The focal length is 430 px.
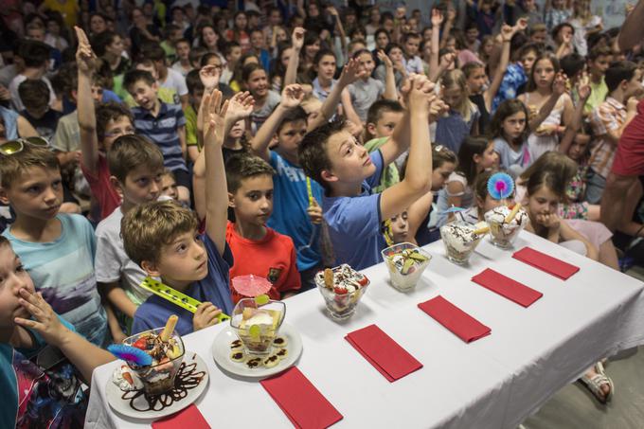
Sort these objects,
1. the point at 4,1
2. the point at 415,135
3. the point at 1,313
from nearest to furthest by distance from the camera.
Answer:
the point at 1,313, the point at 415,135, the point at 4,1

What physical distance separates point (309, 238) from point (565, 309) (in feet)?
4.71

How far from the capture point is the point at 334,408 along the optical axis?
1.00 meters

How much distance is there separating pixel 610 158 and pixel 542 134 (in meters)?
0.55

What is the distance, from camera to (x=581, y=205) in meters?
2.91

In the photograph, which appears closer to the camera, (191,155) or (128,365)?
(128,365)

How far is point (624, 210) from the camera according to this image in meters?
3.04

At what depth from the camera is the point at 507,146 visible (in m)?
3.41

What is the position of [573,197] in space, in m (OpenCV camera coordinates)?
(2.03, -0.14, 3.49)

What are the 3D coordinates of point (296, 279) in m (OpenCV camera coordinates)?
(-0.12, 0.31, 2.04)

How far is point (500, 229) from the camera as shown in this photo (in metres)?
1.64

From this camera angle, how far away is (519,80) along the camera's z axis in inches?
193

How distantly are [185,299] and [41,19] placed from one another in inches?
256

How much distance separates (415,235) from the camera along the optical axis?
7.93 feet

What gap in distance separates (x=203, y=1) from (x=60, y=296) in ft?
26.0

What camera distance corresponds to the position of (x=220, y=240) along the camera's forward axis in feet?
5.20

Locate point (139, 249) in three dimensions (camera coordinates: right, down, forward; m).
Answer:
(-0.60, 0.11, 1.42)

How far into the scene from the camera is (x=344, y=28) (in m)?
7.80

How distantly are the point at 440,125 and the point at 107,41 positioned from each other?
11.6 ft

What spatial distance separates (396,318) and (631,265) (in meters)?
2.53

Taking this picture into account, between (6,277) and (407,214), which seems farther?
(407,214)

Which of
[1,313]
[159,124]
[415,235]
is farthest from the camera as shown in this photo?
[159,124]

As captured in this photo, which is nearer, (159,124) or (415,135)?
(415,135)
